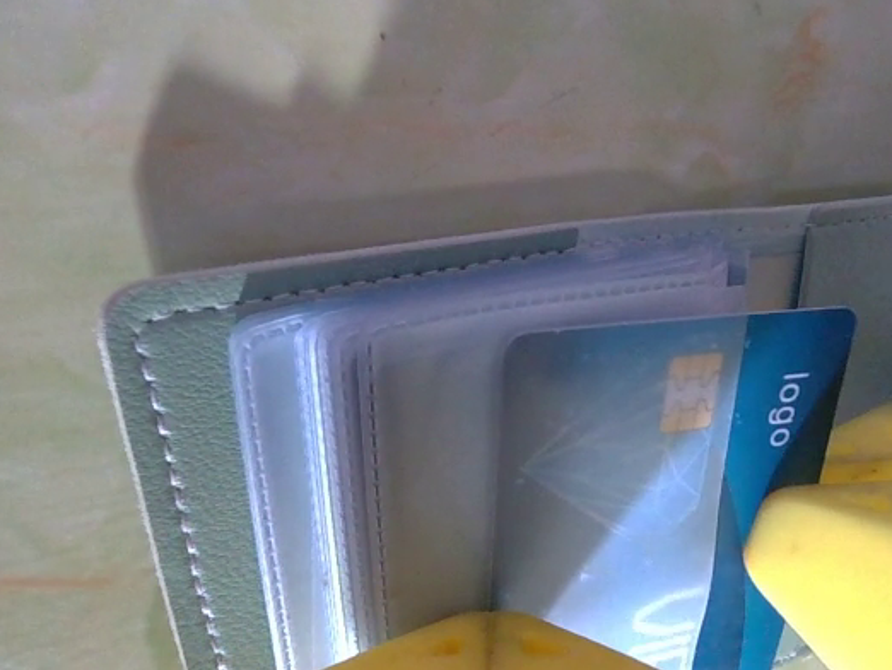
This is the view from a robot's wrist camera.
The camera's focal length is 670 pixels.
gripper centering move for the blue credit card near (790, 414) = right 4 cm; up 2 cm
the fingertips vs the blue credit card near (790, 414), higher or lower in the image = lower
